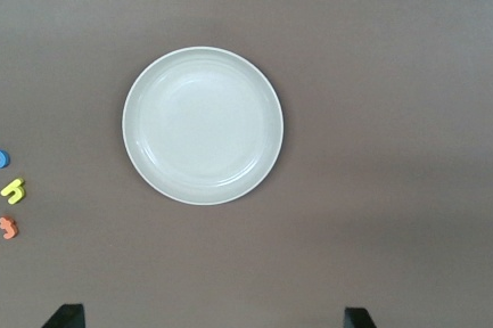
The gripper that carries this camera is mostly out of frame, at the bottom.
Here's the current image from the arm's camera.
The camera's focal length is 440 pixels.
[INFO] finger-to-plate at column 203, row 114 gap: 416 millimeters.
